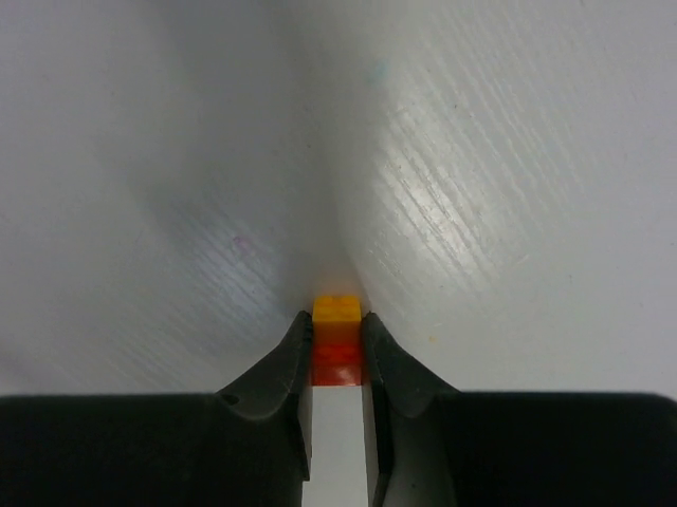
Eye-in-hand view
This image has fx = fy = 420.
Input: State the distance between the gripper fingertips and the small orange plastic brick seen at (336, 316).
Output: about 1.3 cm
